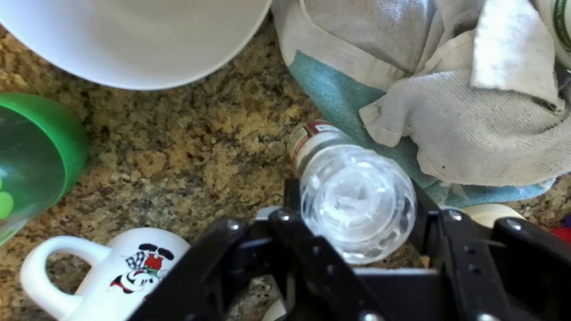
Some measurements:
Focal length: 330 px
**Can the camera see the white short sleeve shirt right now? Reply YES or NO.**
NO

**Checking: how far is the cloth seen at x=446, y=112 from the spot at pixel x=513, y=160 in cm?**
approximately 5.1 cm

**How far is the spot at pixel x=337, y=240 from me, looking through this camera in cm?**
approximately 15.4 cm

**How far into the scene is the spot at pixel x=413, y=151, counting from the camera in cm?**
approximately 27.0 cm

